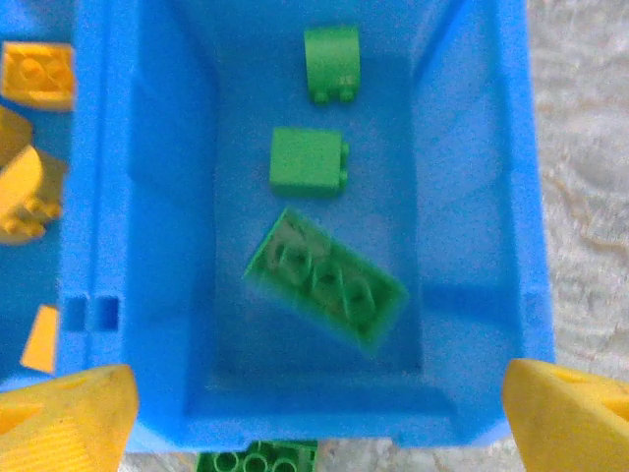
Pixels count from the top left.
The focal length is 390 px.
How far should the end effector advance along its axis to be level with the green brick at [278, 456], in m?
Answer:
Something like 0.067m.
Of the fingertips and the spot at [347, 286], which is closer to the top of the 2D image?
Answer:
The spot at [347, 286] is nearer the top of the 2D image than the fingertips.
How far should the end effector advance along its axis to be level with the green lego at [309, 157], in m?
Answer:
Something like 0.143m.
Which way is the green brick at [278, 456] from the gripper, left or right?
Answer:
Looks like left.
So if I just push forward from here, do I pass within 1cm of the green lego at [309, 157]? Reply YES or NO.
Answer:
NO
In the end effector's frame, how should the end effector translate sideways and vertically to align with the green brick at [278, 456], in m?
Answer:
It's 0.021m left and 0.125m down in the gripper's frame.
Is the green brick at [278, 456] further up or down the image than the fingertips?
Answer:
The green brick at [278, 456] is further down in the image.
